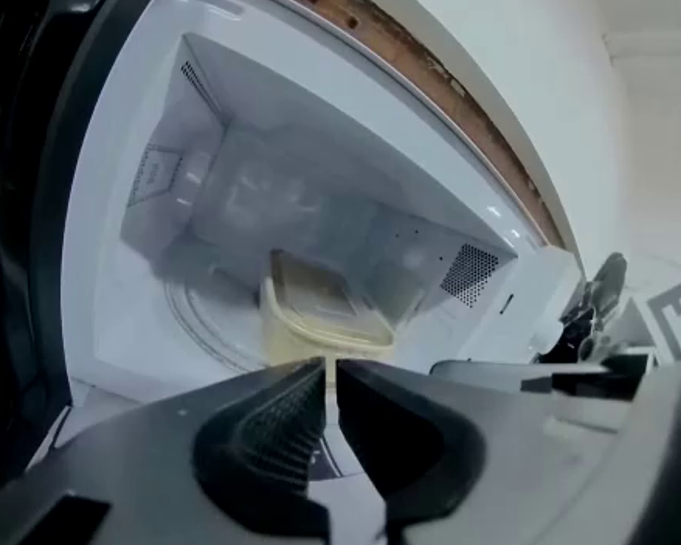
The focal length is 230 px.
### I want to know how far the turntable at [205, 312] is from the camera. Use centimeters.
About 18.5 cm.

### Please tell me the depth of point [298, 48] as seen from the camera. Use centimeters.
Estimated at 7.1 cm.

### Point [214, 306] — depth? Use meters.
Somewhere near 0.202 m.

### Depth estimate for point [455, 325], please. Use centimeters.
About 23.4 cm.

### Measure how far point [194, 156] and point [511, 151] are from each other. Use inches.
Estimated: 40.3 in.

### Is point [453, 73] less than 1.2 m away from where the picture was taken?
yep

